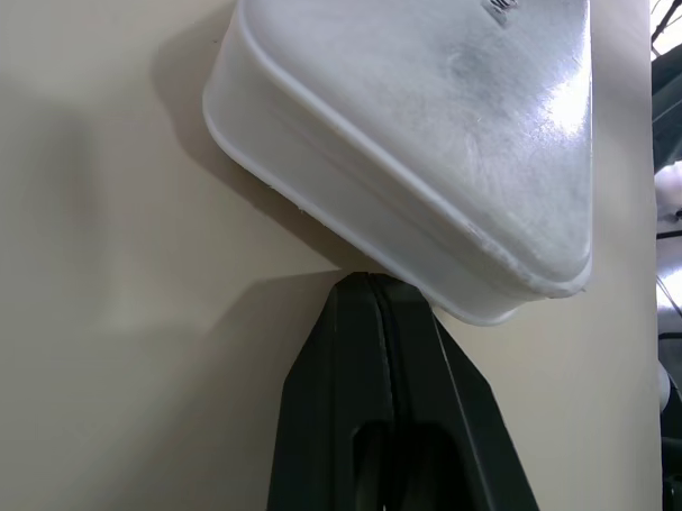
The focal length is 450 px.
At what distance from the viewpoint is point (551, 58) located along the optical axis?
4.33 inches

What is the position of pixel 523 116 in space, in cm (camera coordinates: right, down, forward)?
(3.8, -2.9, 9.3)

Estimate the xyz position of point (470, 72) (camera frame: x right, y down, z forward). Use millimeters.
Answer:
(25, -36, 87)

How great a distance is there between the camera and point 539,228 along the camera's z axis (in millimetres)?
80

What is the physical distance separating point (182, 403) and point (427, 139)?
0.061 m

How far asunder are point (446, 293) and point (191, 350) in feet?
0.162

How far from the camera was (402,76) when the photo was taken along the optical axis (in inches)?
3.00

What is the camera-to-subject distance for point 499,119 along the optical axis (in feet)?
0.287

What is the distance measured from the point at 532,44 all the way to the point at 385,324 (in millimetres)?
82

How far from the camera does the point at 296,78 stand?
0.067 m

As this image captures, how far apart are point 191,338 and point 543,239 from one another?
0.065 metres

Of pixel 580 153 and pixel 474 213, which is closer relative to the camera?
pixel 474 213

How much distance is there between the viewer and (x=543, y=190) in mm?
86

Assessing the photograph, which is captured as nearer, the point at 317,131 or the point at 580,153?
the point at 317,131

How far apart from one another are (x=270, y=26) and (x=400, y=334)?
0.050m

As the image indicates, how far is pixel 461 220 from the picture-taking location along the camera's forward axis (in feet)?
0.240

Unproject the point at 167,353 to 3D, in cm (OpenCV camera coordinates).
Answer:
(-3.0, 1.7, 7.6)

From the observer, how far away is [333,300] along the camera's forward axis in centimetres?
7.6

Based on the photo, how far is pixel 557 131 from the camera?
0.099 metres
